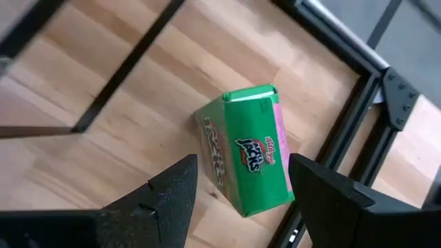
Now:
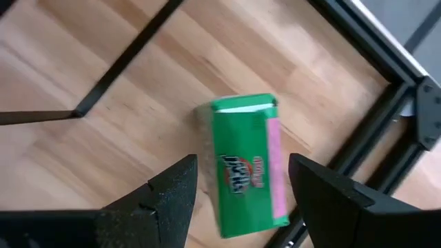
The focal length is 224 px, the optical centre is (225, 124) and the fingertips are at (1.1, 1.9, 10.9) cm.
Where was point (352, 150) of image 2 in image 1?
[337, 139]
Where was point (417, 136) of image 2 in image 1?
[389, 119]
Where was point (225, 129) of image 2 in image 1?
[237, 116]
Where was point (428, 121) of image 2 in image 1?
[396, 105]
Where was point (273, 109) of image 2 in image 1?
[276, 96]
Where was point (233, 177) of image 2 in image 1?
[249, 157]
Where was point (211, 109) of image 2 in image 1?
[223, 100]
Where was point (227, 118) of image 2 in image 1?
[238, 105]
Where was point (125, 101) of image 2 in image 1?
[124, 113]
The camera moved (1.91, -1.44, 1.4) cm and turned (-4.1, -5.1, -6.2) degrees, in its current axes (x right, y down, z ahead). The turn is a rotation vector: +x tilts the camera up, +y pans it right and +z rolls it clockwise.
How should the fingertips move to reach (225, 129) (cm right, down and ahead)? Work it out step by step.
Match in image 1: (237, 116)
Lens distortion: small
Corrected for the turn = (237, 116) rotated by (4.1, 5.1, 6.2) degrees = (259, 102)
Disparity in x = 259 - 225 = 34 px
Pixels from centre = 259 - 225 = 34 px
Depth = (focal length · move right - pixels from centre · move ahead) / disparity = (224 · 1.91 - 34 · 1.4) / 34 = (427.84 - 47.6) / 34 = 380.24 / 34 = 11.2 cm
Right of the camera = (x - centre x) · depth / focal length = (225 - 225) · 11.2 / 224 = 0.0 cm
Down from the camera = (y - centre y) · depth / focal length = (129 - 124) · 11.2 / 224 = 0.2 cm
Offset = (right, down, depth) - fingertips = (0.0, 0.2, 11.2) - (1.1, 1.9, 10.9) = (-1.1, -1.7, 0.3) cm
Would closing now pinch that exact spot? maybe
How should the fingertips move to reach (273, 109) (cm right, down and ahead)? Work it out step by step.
Match in image 1: (276, 96)
Lens distortion: small
Corrected for the turn = (276, 96) rotated by (4.1, 5.1, 6.2) degrees = (302, 86)
Disparity in x = 302 - 273 = 29 px
Pixels from centre = 302 - 225 = 77 px
Depth = (focal length · move right - pixels from centre · move ahead) / disparity = (224 · 1.91 - 77 · 1.4) / 29 = (427.84 - 107.8) / 29 = 320.04 / 29 = 11.0 cm
Right of the camera = (x - centre x) · depth / focal length = (273 - 225) · 11.0 / 224 = 2.4 cm
Down from the camera = (y - centre y) · depth / focal length = (109 - 124) · 11.0 / 224 = -0.7 cm
Offset = (right, down, depth) - fingertips = (2.4, -0.7, 11.0) - (1.1, 1.9, 10.9) = (1.3, -2.6, 0.1) cm
Would closing now pinch that exact spot? no
